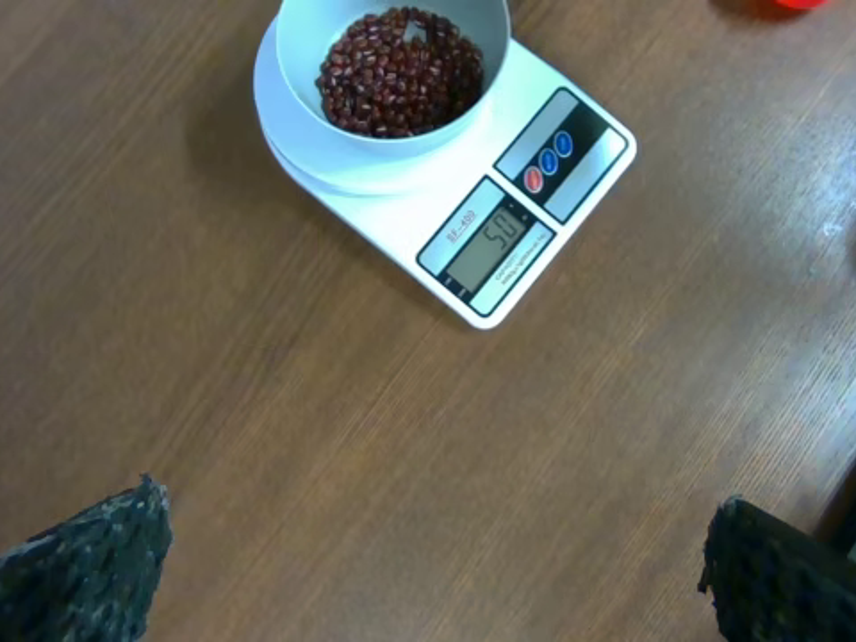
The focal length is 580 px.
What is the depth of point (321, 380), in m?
0.353
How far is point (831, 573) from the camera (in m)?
0.070
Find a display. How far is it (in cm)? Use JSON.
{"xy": [494, 239], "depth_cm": 34.3}
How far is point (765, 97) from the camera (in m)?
0.370
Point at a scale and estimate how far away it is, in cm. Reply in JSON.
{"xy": [471, 211], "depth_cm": 34.4}
